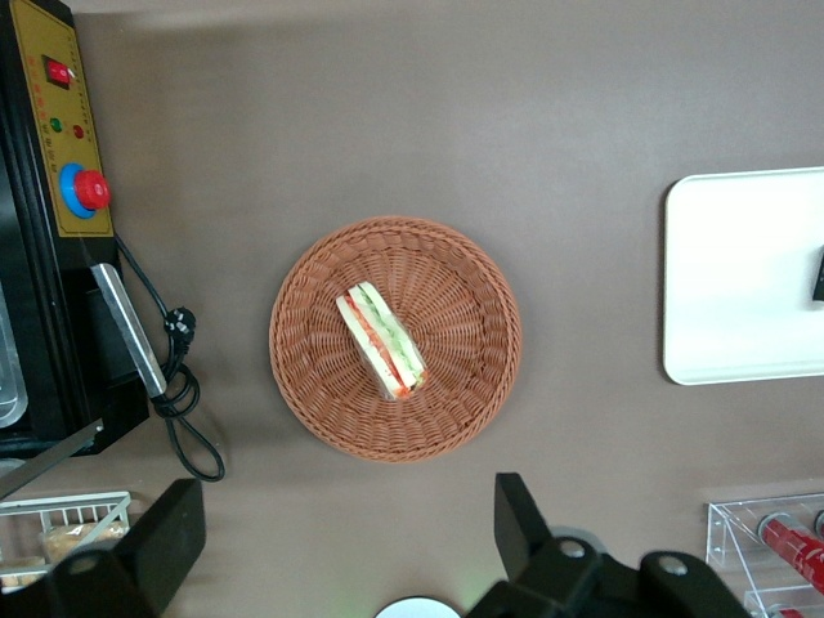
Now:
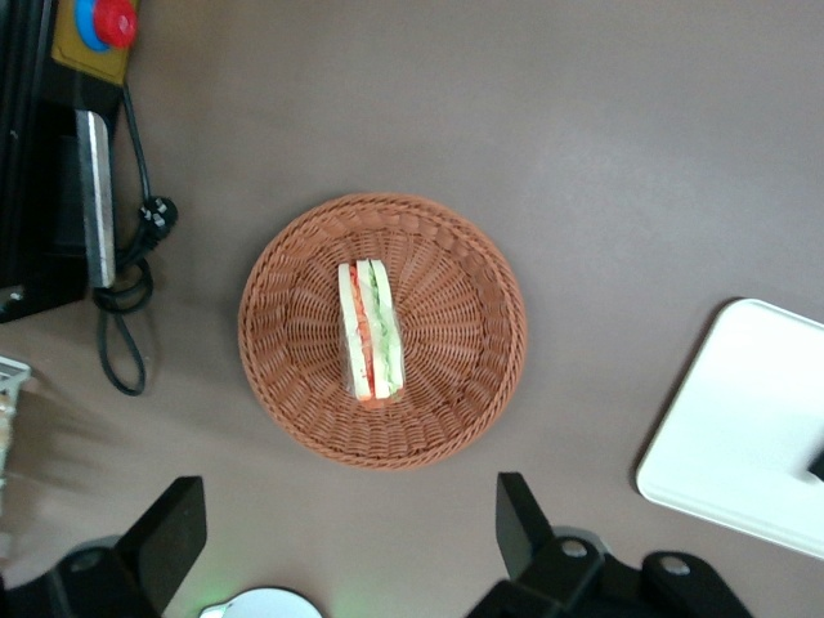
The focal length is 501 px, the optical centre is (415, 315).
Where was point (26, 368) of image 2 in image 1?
[126, 494]
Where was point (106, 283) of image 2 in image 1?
[161, 391]
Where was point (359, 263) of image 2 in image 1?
[351, 290]
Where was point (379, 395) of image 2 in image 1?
[408, 384]
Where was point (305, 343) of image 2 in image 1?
[337, 375]
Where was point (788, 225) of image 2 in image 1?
[686, 105]
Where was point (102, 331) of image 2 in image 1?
[173, 437]
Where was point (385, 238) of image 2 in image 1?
[363, 262]
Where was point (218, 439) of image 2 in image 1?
[301, 488]
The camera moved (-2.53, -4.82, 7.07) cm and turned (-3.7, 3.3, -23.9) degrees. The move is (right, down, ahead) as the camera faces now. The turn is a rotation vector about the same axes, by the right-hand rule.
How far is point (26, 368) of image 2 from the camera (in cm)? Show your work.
In image 1: (126, 494)
Lens distortion: small
Corrected for the turn = (126, 494) rotated by (3.7, -3.3, 23.9) degrees = (48, 325)
Shift in y = 325 − 368 = -43 px
Pixels from centre = 325 − 315 = 10 px
Depth = (focal length × move down − pixels from centre × move ahead) / shift = (501 × (-4.82) − 10 × 7.07) / (-43) = (-2414.82 − 70.7) / (-43) = -2485.52 / (-43) = 57.8 cm
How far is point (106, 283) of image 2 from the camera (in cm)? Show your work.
In image 1: (161, 391)
Lens distortion: small
Corrected for the turn = (161, 391) rotated by (3.7, -3.3, 23.9) degrees = (122, 242)
Shift in y = 242 − 283 = -41 px
Pixels from centre = 242 − 315 = -73 px
Depth = (focal length × move down − pixels from centre × move ahead) / shift = (501 × (-4.82) − (-73) × 7.07) / (-41) = (-2414.82 − (-516.11)) / (-41) = -1898.71 / (-41) = 46.3 cm
